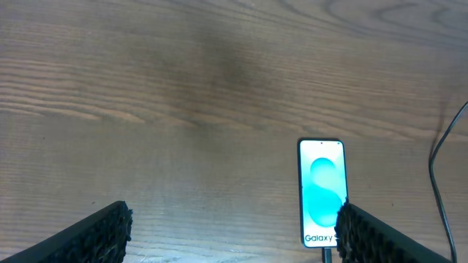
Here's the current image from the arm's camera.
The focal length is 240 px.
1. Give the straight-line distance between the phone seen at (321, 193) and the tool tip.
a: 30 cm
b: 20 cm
a: 30 cm
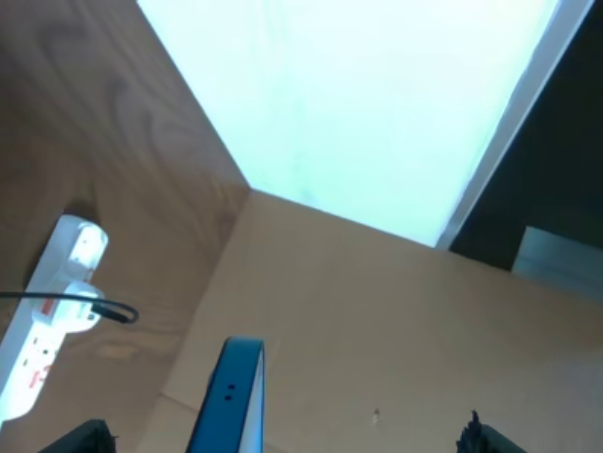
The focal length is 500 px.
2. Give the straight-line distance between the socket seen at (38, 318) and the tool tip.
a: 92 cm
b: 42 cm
b: 42 cm
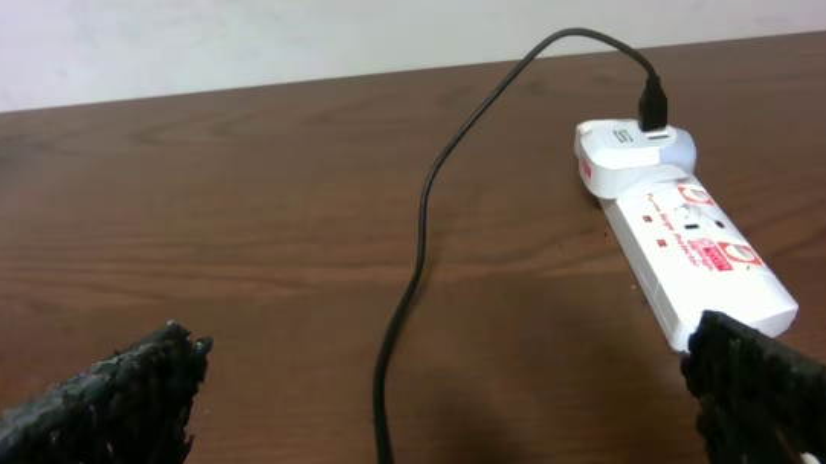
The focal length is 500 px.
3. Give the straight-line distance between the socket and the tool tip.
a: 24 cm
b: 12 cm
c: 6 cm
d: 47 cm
a: 24 cm
